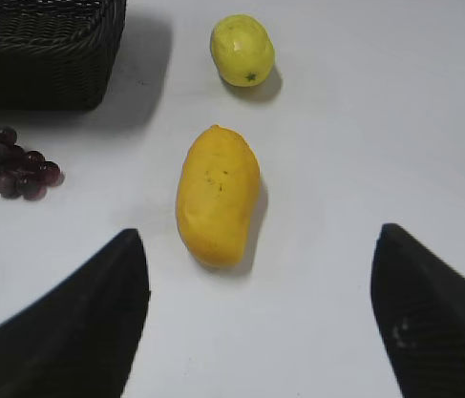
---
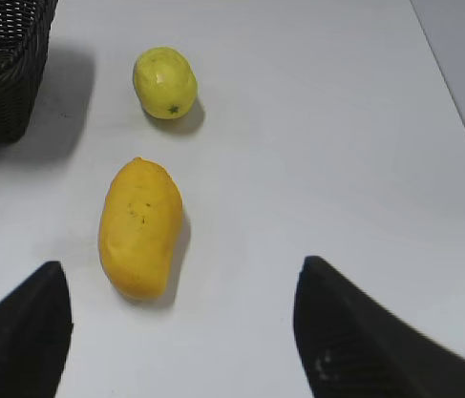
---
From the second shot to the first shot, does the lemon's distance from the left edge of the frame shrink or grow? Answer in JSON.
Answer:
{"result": "grow"}
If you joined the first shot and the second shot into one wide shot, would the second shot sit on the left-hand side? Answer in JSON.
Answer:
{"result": "no"}
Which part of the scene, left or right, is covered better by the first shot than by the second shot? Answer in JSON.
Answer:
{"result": "left"}
